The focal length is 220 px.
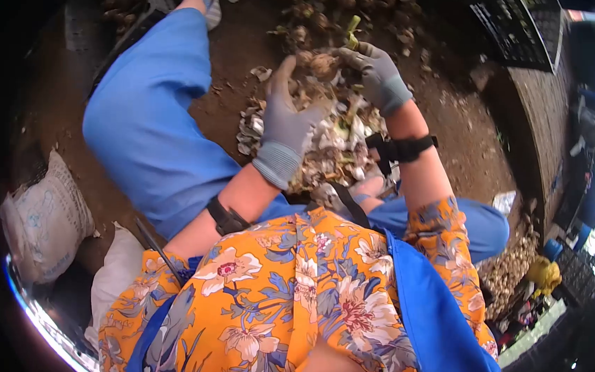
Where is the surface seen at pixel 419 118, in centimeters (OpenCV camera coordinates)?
(17.3, -9.8, 26.4)

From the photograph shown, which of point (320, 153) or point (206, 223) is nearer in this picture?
point (206, 223)

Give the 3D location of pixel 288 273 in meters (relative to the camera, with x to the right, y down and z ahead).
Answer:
(-0.010, 0.077, 0.181)

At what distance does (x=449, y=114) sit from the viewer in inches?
22.26

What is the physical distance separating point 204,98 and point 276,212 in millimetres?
394

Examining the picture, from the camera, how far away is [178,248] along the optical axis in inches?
10.21

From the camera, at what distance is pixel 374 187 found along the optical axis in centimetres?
59.3

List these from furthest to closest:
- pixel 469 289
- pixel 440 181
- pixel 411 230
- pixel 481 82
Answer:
pixel 481 82 → pixel 411 230 → pixel 440 181 → pixel 469 289

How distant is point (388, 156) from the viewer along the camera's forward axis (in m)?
0.316

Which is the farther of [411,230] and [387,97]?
[411,230]

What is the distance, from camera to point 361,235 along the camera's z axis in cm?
21.4

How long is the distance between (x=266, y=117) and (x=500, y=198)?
1.252 m

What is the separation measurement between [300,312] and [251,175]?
16.8 centimetres

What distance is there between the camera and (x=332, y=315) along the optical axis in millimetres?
151

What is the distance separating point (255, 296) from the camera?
16.0cm

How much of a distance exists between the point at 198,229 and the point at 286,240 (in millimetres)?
142

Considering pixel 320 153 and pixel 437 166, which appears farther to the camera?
pixel 320 153

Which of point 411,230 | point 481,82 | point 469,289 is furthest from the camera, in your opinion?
point 481,82

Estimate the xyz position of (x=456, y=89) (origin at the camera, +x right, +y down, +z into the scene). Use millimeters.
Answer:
(525, -327, 526)

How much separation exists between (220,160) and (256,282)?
8.00 inches

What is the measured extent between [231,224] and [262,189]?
6.0cm

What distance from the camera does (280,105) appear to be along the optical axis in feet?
0.843

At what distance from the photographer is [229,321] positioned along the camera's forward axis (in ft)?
0.443
